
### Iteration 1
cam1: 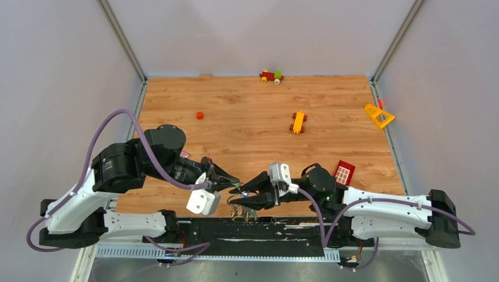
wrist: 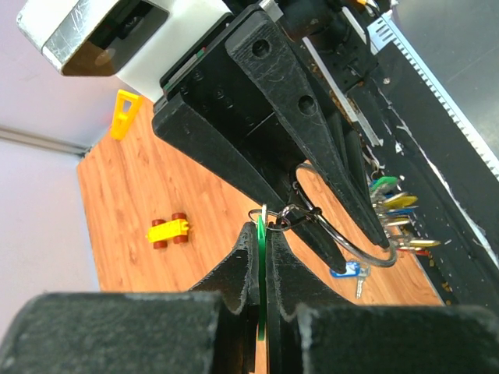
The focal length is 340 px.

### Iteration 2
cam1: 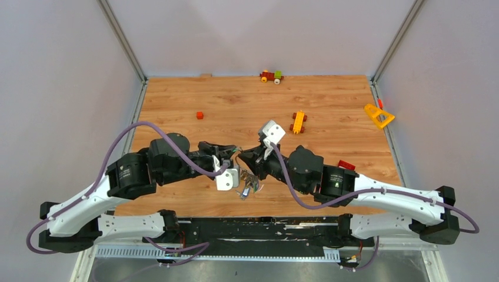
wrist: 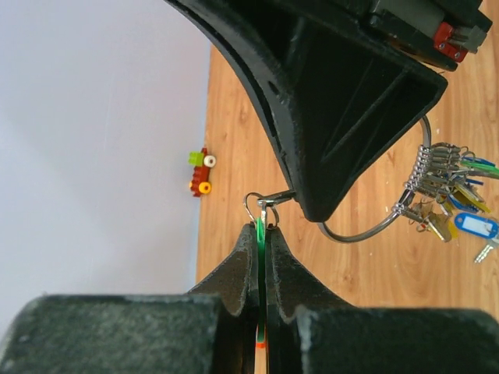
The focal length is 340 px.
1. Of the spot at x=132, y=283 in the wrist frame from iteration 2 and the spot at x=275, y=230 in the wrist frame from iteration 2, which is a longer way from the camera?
I'd go with the spot at x=132, y=283 in the wrist frame from iteration 2.
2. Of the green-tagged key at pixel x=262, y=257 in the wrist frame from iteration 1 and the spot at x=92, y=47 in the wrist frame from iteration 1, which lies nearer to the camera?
I'd say the green-tagged key at pixel x=262, y=257 in the wrist frame from iteration 1.
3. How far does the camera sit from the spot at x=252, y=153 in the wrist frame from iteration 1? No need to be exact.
Around 18cm.
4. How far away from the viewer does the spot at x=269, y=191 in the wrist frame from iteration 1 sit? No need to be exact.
Estimated at 17cm.
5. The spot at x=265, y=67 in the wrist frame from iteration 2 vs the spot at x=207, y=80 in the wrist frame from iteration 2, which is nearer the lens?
The spot at x=265, y=67 in the wrist frame from iteration 2 is nearer.
